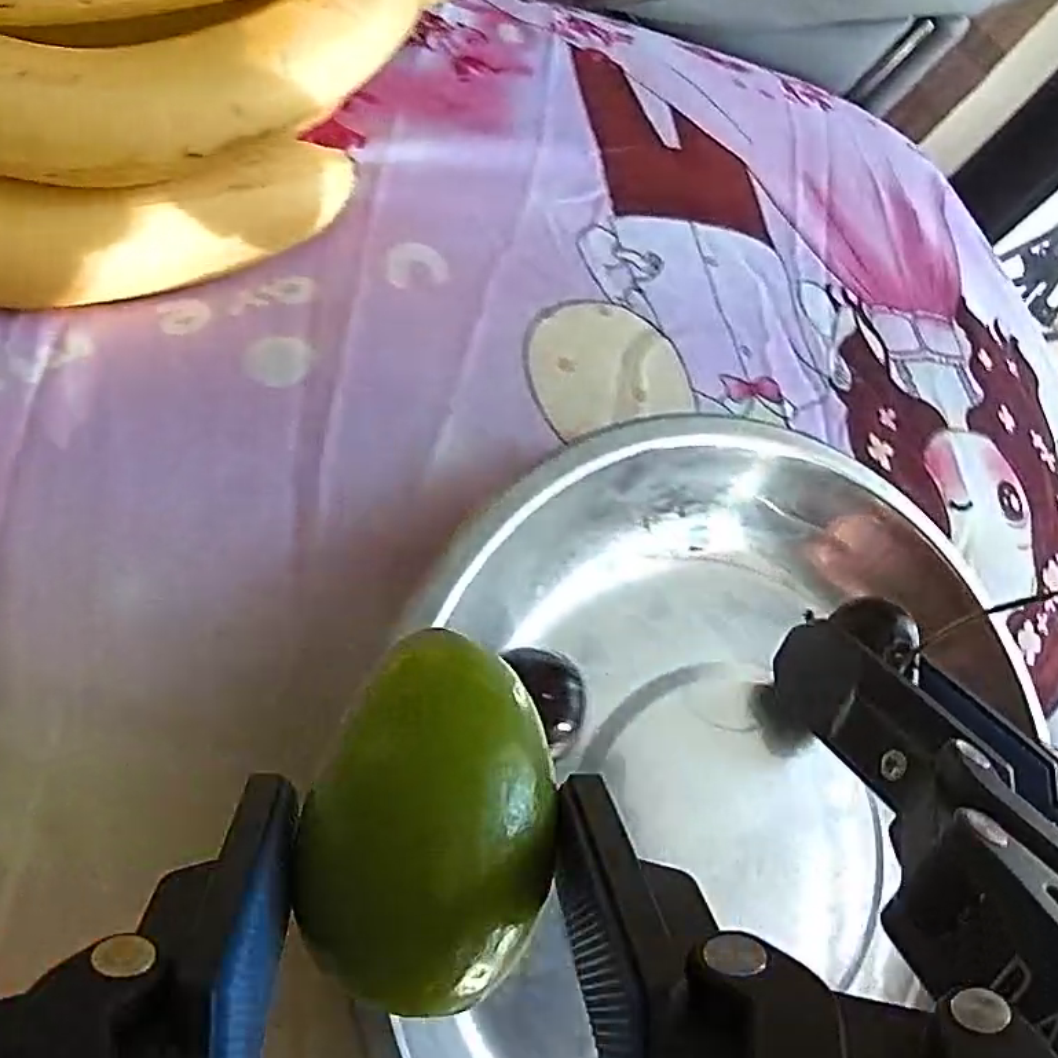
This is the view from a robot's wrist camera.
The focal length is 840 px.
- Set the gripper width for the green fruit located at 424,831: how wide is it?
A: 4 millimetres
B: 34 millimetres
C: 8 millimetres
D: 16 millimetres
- B
